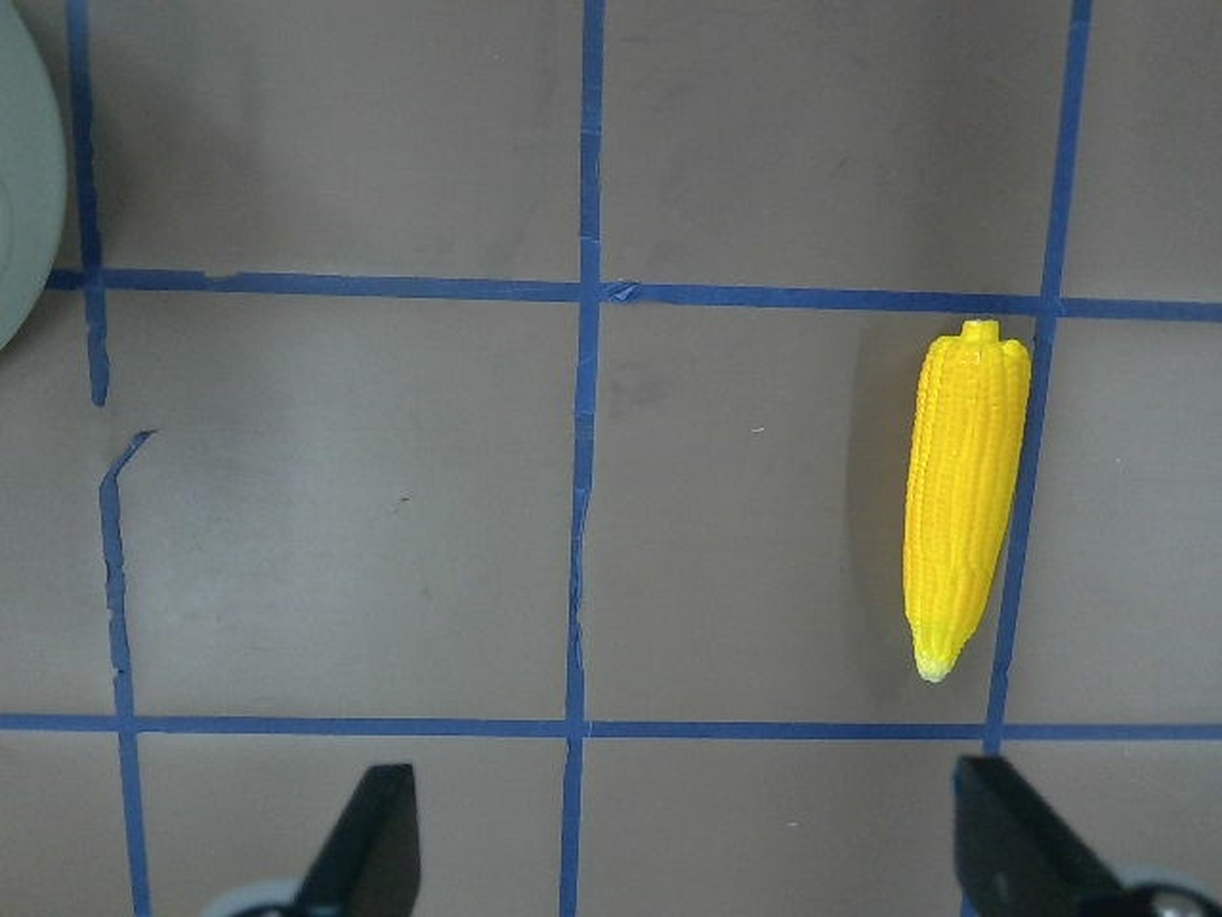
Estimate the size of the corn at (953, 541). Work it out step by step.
True span ~ 18.8 cm
Edge pixels: (935, 681), (982, 321)
Span in the image = sqrt((982 - 935)**2 + (681 - 321)**2) = 363 px
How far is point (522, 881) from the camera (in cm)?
51.5
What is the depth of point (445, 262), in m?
0.440
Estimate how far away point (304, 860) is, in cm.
50.6
